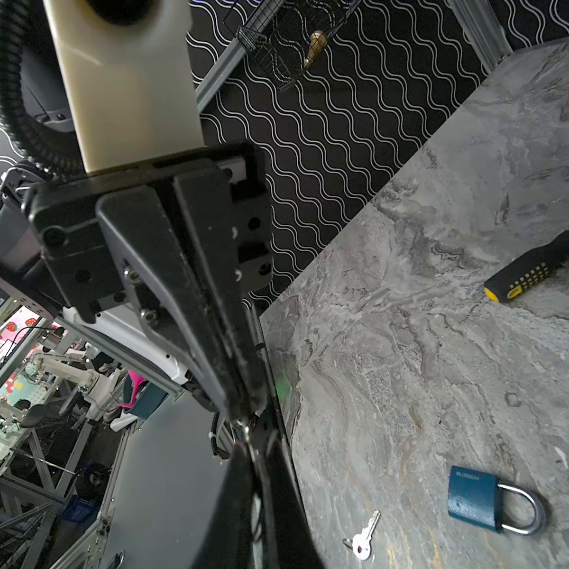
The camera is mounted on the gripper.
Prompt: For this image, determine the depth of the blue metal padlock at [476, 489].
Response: Approx. 10.1 in.

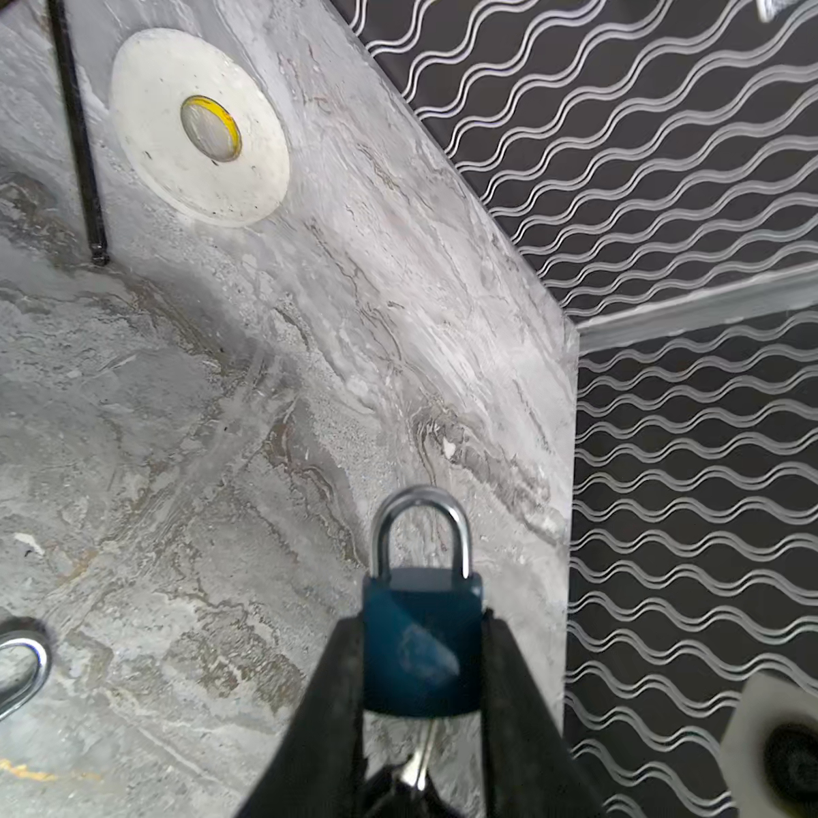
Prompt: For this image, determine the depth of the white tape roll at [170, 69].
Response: Approx. 11.6 in.

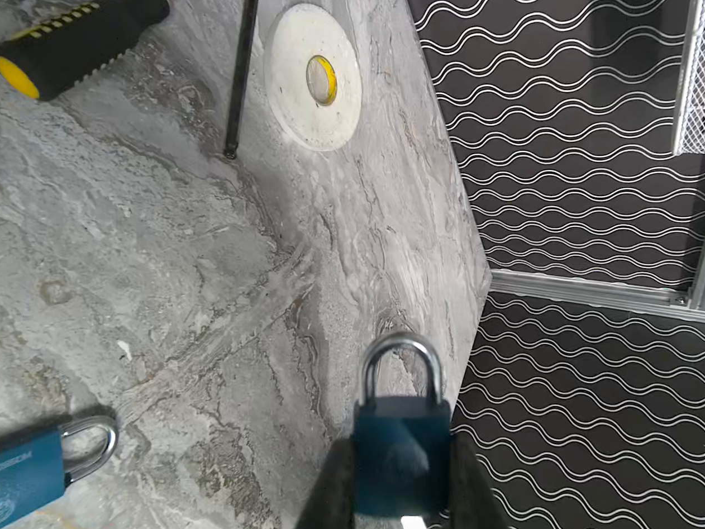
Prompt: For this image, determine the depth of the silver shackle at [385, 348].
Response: Approx. 3.7 in.

